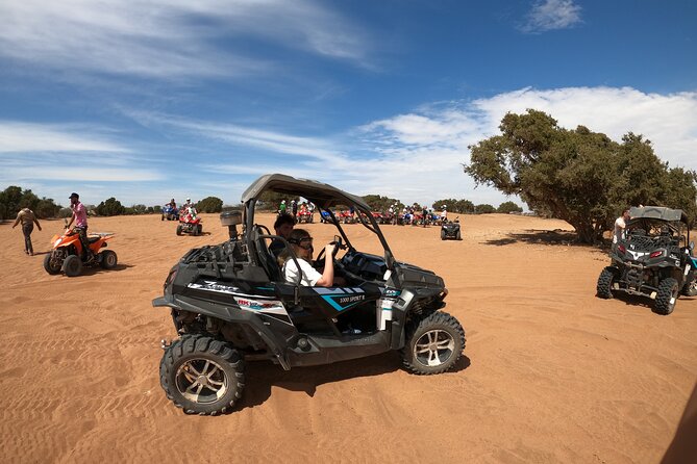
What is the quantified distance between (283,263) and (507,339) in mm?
3611

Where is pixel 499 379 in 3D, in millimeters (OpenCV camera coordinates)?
(1720, 1679, 4434)

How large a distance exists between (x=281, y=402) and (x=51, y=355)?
313 cm

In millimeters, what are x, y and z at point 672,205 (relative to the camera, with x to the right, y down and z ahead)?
(12972, -1064, 15586)

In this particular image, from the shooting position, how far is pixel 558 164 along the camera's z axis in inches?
632

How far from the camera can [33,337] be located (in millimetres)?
5301

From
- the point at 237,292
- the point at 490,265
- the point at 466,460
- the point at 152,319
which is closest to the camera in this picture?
the point at 466,460

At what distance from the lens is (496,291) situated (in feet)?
27.8

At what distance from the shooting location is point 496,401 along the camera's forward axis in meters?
3.95

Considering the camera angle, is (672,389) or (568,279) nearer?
(672,389)

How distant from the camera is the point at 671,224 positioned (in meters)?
7.75

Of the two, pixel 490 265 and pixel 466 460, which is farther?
pixel 490 265

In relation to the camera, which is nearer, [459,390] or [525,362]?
[459,390]

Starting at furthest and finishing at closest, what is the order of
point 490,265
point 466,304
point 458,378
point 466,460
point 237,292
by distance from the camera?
1. point 490,265
2. point 466,304
3. point 458,378
4. point 237,292
5. point 466,460

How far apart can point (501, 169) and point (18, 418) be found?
58.7 ft

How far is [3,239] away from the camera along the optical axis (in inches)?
653

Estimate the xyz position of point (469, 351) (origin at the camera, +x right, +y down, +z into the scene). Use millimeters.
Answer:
(1627, 1606, 5242)

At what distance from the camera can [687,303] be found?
26.1 feet

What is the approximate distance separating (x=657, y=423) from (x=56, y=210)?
40782 millimetres

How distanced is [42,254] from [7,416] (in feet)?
39.3

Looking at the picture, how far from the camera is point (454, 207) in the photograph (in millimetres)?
62438

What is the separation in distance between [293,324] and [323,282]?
50 centimetres

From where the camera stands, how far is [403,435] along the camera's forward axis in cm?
340
